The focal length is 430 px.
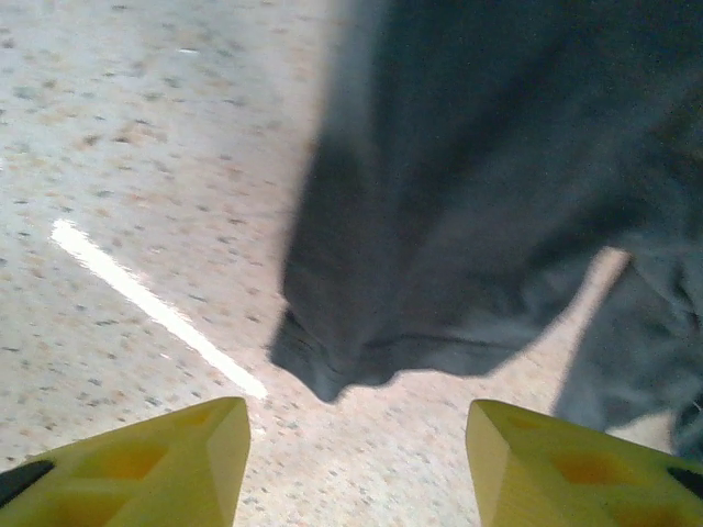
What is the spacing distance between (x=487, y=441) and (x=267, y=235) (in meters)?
0.113

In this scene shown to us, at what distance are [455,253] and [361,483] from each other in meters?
0.152

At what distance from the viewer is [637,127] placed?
0.197 meters

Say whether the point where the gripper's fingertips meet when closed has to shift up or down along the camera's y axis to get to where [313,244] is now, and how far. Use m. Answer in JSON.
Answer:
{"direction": "up", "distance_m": 0.042}

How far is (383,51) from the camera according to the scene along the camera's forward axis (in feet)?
0.484

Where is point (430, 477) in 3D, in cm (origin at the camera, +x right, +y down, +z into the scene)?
(5.0, 13.5, 26.8)

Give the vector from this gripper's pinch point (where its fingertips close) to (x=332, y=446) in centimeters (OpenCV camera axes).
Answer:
(-1.2, 6.4, 13.5)

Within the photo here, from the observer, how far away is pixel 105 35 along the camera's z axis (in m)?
0.124

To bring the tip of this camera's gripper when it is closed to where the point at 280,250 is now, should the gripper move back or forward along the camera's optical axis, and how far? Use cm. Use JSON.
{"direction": "forward", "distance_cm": 7.7}

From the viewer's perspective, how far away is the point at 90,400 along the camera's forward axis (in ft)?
0.569

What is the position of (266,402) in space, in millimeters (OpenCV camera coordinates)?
(-40, 66, 202)

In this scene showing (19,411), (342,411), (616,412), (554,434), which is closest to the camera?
(554,434)

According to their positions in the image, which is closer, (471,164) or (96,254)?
(96,254)

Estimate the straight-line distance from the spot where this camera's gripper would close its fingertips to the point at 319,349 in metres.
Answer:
0.094

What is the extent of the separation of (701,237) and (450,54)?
163 millimetres

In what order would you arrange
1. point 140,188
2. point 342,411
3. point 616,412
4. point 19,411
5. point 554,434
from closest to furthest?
point 554,434
point 140,188
point 19,411
point 342,411
point 616,412

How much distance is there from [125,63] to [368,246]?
10.4 cm

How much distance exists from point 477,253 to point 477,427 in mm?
120

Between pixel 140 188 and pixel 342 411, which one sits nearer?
pixel 140 188

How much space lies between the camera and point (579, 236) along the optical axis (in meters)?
0.206

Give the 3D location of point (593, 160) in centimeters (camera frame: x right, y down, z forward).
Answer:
(11.2, -4.7, 19.7)

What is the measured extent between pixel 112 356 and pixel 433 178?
0.146 m

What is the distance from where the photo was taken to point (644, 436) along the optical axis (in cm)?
33.1

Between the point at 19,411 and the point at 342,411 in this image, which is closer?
the point at 19,411

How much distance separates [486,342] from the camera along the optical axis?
0.725 ft

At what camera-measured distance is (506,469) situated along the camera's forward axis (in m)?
0.070

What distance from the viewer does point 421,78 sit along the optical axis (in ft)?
0.501
